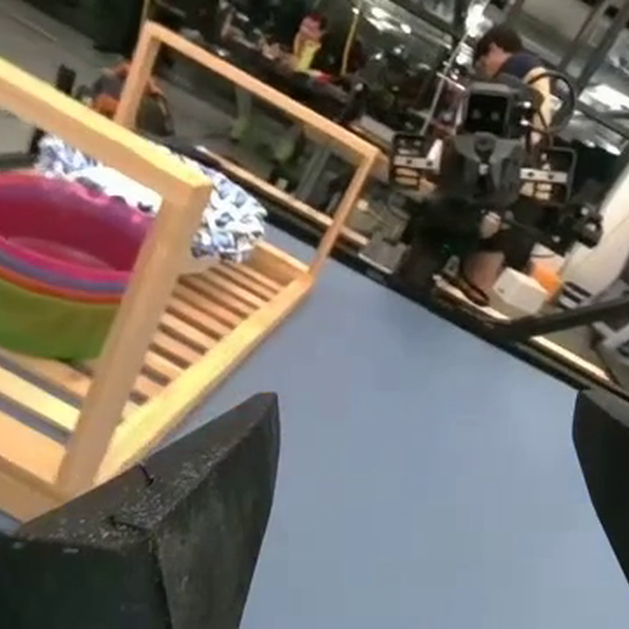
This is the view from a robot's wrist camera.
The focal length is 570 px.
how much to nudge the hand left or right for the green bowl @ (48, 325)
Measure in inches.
left 8.1
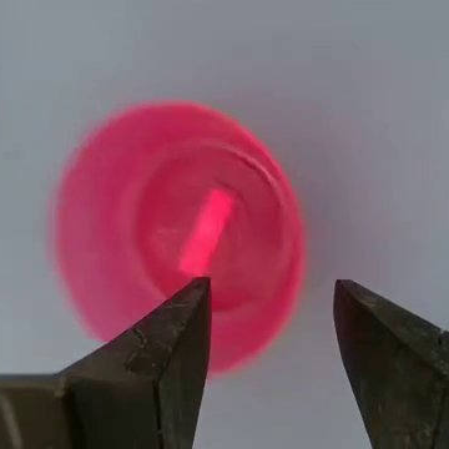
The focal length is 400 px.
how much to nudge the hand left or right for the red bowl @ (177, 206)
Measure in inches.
left 1.5
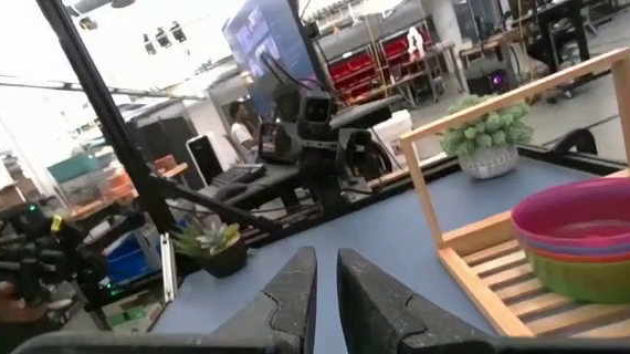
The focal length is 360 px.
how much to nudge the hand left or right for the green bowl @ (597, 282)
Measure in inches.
right 8.9
